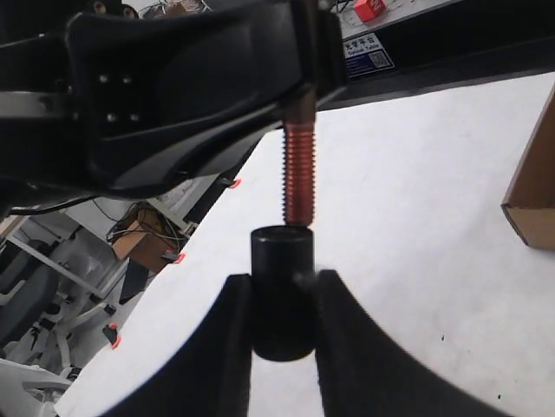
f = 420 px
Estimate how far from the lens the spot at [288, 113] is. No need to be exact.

12 centimetres

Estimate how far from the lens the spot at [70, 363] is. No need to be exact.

214 centimetres

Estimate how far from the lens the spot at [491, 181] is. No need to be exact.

38 centimetres

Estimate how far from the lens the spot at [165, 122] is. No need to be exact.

14 centimetres

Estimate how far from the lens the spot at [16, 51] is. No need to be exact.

14 centimetres

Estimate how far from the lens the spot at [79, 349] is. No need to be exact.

225 centimetres

